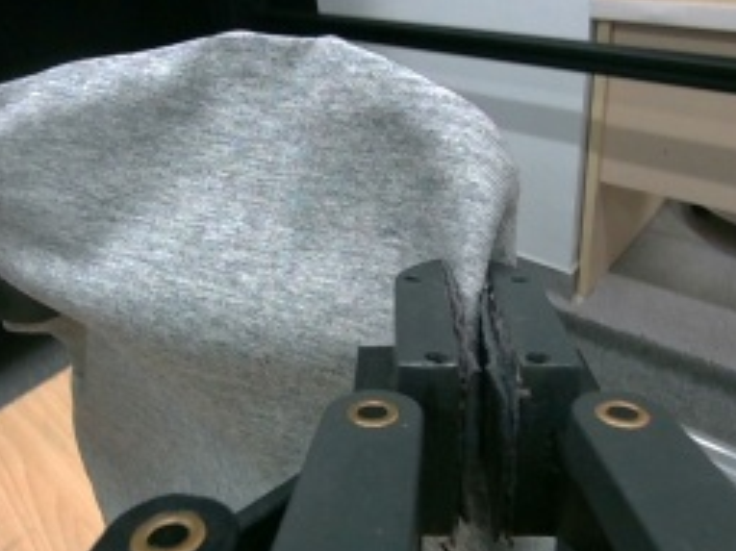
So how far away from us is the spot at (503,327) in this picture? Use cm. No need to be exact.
9
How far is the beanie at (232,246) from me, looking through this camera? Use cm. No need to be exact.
14
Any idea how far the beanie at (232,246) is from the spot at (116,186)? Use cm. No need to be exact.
4
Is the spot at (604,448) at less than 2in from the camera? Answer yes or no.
no
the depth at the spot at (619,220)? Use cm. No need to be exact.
154
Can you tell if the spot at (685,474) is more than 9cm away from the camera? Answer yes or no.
no
